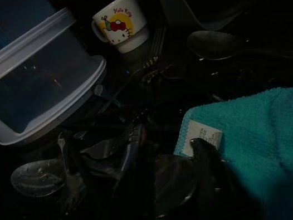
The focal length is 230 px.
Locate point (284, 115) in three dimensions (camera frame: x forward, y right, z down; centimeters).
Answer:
(9.0, 5.8, 0.2)

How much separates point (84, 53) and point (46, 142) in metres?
0.182

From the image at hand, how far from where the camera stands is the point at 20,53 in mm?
306

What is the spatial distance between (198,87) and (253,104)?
10.3cm

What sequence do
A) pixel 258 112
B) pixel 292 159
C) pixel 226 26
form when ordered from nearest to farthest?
pixel 292 159 → pixel 258 112 → pixel 226 26

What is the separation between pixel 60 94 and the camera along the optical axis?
1.276ft

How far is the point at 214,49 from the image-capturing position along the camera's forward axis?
9.31 inches

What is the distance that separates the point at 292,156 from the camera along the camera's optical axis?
8.1cm

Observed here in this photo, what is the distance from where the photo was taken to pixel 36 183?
0.753ft

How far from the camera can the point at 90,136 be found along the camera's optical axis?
0.922ft

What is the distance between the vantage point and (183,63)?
26.7 centimetres

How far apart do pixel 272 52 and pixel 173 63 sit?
0.124m

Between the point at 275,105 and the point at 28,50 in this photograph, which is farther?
the point at 28,50

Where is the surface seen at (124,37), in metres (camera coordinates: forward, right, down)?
(0.419, -0.039, -0.134)

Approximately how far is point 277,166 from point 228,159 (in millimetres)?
29

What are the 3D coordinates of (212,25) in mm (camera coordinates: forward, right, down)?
(300, 89, -114)

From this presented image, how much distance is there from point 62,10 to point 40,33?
58 millimetres

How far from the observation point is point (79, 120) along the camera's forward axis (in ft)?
1.082

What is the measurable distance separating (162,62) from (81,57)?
0.184 m

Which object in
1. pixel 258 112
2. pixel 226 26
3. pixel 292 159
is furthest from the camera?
pixel 226 26

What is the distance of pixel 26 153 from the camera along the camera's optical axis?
0.334 meters

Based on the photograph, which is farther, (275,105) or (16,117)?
(16,117)

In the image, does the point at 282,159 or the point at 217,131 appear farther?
the point at 217,131
